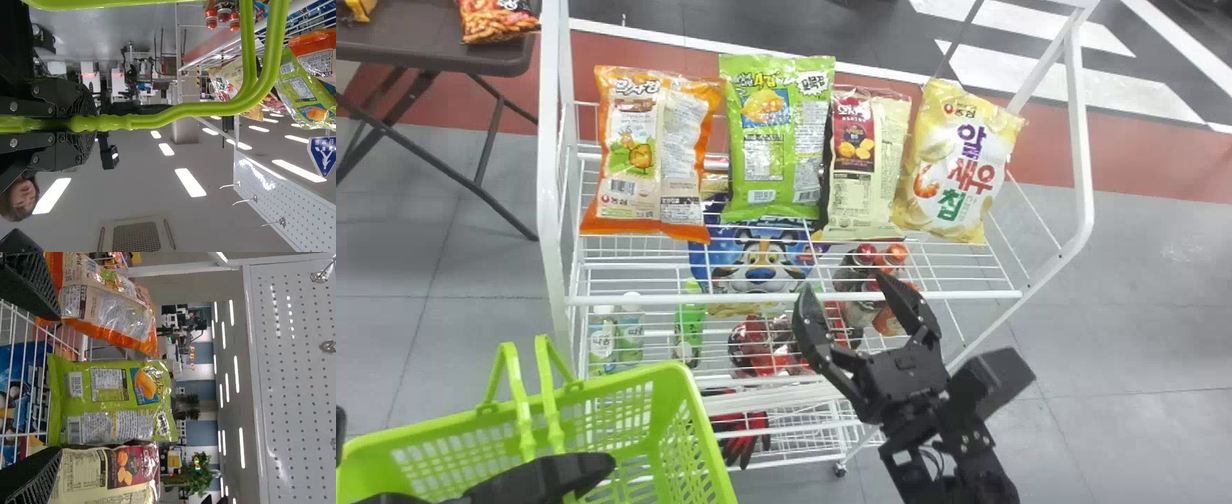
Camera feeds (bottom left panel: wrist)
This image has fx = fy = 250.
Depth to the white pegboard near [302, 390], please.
~44.5 cm

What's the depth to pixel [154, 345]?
~47.7 cm

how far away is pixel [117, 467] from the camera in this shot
~38.7 cm

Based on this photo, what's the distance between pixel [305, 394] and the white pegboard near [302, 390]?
~0.8 cm

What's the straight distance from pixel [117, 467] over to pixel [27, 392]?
~21.6 cm

